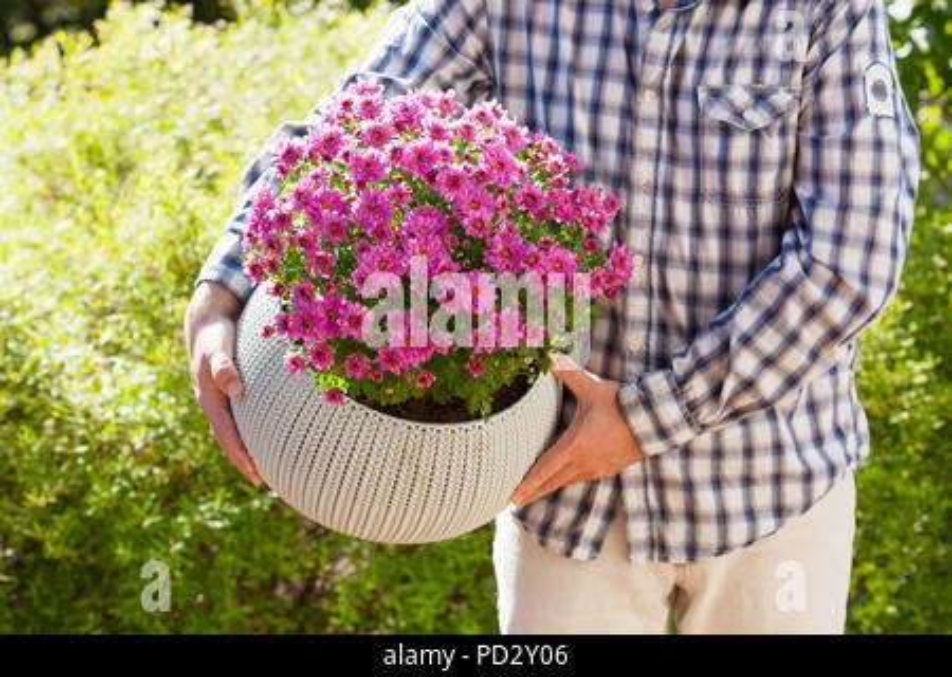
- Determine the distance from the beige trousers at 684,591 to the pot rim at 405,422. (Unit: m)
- They're about 0.46 m apart.
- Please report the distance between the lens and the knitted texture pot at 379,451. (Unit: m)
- The camera is 1.56 m from the knitted texture pot at 379,451.
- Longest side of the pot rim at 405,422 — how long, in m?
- Probably 0.32 m.
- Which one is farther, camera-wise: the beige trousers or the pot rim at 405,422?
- The beige trousers, it's more distant.
